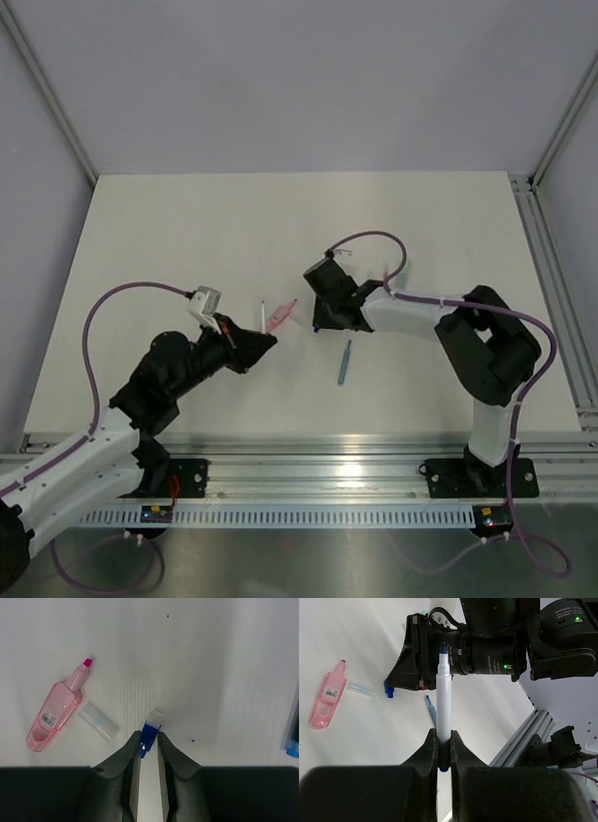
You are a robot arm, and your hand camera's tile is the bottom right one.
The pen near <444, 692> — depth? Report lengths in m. 0.106 m or so.
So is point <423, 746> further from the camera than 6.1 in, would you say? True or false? False
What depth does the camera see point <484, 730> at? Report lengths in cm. About 44.4 cm.
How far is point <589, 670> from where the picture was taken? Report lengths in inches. 7.2 in.
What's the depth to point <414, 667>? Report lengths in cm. About 25.0 cm from the camera.
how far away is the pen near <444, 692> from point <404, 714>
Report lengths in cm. Straight line: 22.8 cm.
